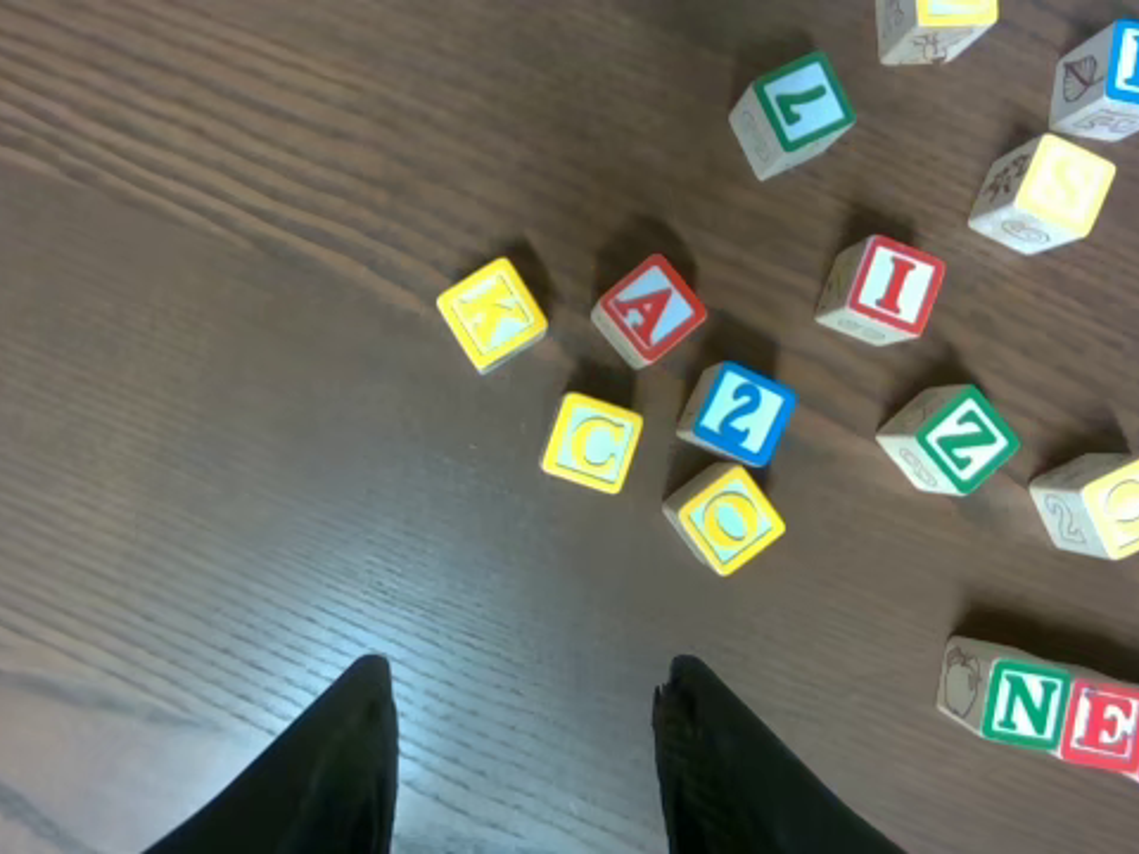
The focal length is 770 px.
In a horizontally flipped copy of this photo, which side of the green-faced cube @ 791,117 would the yellow block @ 492,309 be on: left or right?
Right

Suppose the picture is spun 180°: on which side of the yellow block @ 492,309 does the green-faced cube @ 791,117 land, left or right?
Left

